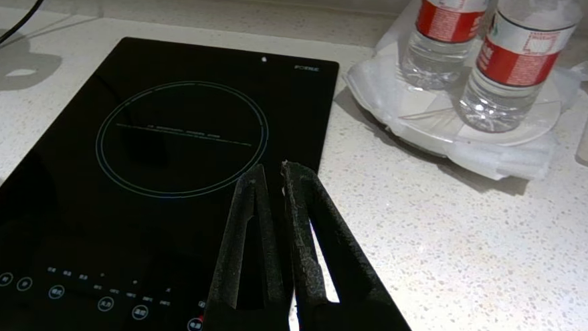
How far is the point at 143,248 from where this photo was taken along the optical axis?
1.198ft

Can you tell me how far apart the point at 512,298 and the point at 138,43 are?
534 mm

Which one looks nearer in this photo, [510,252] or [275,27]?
[510,252]

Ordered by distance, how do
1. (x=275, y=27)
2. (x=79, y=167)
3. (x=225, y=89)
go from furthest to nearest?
(x=275, y=27)
(x=225, y=89)
(x=79, y=167)

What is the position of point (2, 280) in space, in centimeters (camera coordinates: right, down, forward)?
(-24.8, 9.7, 33.5)

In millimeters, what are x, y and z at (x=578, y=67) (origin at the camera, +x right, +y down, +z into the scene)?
(348, -119, 576)

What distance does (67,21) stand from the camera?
0.631 metres

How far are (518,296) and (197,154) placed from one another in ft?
1.051

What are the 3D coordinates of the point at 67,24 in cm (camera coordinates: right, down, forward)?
(-34.2, -21.3, 62.6)

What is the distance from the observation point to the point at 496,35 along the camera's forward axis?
40.1 centimetres

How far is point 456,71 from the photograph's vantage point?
487 mm

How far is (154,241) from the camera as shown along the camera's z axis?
14.58 inches

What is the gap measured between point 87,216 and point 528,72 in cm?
41.9

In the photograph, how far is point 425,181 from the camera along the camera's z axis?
447 mm

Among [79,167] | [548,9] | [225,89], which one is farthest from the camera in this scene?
[225,89]

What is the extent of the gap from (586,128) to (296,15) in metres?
0.371

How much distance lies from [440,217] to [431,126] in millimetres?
96

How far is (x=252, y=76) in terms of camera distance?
54.8 centimetres

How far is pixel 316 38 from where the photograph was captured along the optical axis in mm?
608

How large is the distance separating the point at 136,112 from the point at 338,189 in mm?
251

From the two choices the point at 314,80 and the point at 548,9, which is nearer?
the point at 548,9

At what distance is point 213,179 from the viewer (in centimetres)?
42.5
